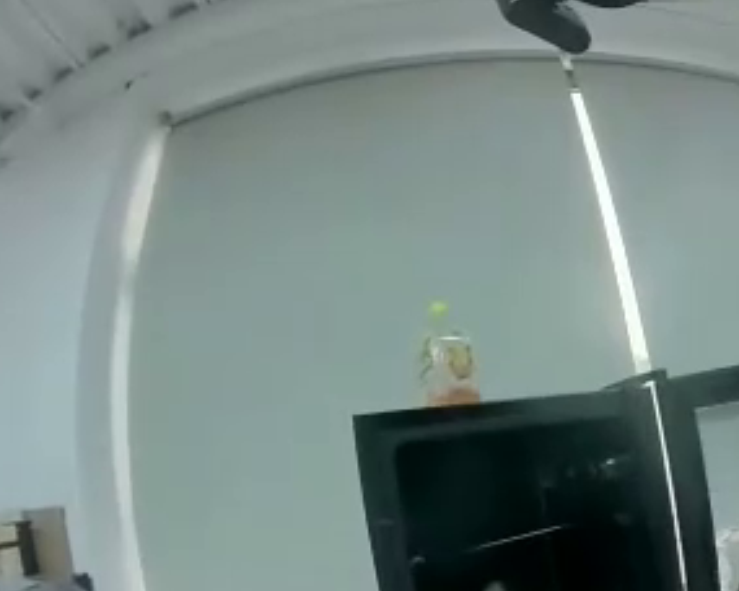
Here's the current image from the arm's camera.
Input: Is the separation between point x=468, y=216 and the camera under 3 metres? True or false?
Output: true
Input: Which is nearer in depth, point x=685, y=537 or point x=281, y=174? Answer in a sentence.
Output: Looking at point x=685, y=537 and point x=281, y=174, the camera sits closer to point x=685, y=537.
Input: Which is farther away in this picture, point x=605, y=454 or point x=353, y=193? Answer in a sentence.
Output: Comparing how far point x=605, y=454 and point x=353, y=193 are from the camera, the farther is point x=353, y=193.
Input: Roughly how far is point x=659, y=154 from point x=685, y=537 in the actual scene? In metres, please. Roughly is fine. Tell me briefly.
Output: Straight-line distance, point x=659, y=154 to point x=685, y=537: 1.6 metres.
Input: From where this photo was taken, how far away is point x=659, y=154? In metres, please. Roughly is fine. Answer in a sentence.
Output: Looking through the camera, point x=659, y=154 is about 1.3 metres away.
